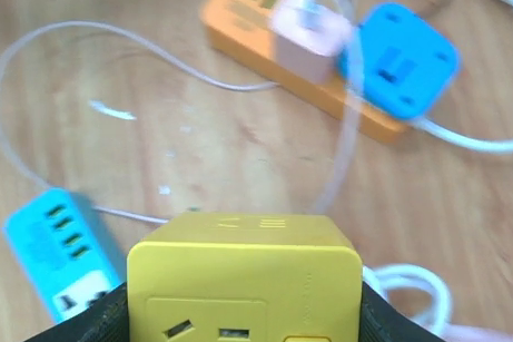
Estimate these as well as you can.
### Is the teal power strip at x=69, y=255 closest to the left or right edge of the photo?
A. right B. left
B

### If the orange socket strip at x=240, y=3 were exchanged with the blue plug at x=411, y=57, would the orange socket strip at x=240, y=3 have to travel leftward in the camera's view?
A. yes B. no
B

### Treating the picture as a map oriented with north at the top, which is further south: the teal power strip at x=69, y=255 or the blue plug at x=411, y=57?
A. the blue plug B. the teal power strip
B

### Which way, right or left in the camera view, would the blue plug at x=411, y=57 need to slide to close the horizontal gap with the orange socket strip at x=240, y=3?
A. left B. right
A

### Would cropping away the left half of this picture keep the teal power strip at x=69, y=255 in view?
A. yes B. no
B

